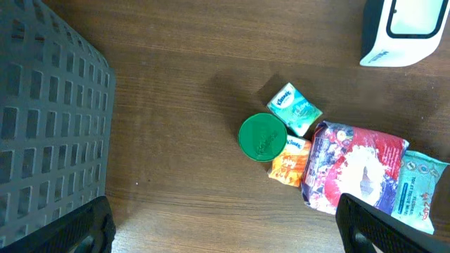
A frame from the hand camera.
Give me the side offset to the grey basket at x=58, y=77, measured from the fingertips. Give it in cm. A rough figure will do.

Left: 18 cm.

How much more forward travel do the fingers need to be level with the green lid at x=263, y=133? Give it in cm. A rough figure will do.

About 20 cm.

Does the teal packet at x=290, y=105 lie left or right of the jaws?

Right.

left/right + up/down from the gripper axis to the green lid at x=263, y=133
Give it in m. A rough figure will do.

Right: 0.05 m, then down: 0.07 m.

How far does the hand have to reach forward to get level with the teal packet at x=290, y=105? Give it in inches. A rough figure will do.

About 11 in.

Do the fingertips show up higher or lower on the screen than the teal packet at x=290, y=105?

Lower.

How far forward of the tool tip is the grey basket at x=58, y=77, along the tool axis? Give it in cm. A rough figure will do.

About 18 cm.

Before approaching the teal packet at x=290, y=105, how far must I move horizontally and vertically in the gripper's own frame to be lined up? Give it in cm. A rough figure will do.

Right: 10 cm, then down: 6 cm.

